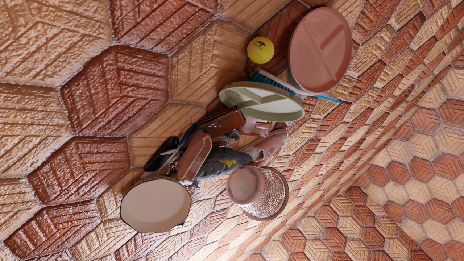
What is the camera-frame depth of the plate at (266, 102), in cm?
87.1
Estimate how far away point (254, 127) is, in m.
1.02
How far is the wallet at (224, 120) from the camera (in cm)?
94.6
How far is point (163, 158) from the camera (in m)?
0.91
